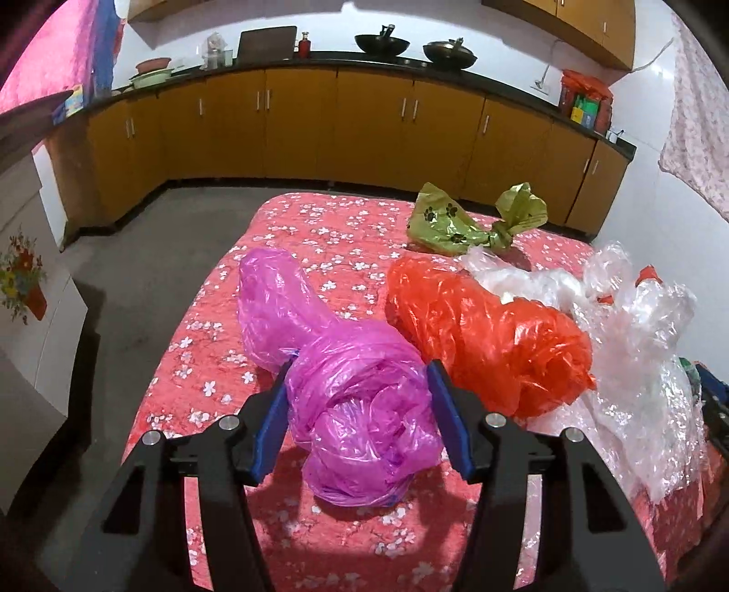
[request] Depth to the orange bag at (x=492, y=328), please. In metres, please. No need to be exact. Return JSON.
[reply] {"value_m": 0.12}
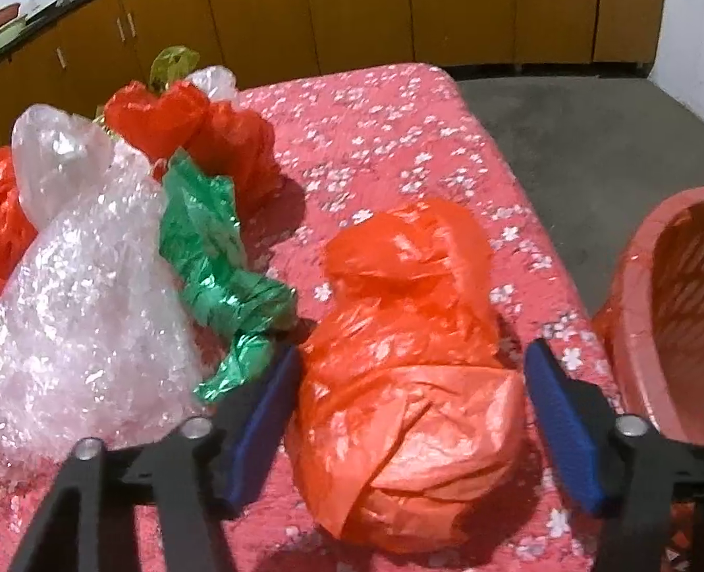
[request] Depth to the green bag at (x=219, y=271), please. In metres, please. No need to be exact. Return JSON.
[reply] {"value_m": 0.16}
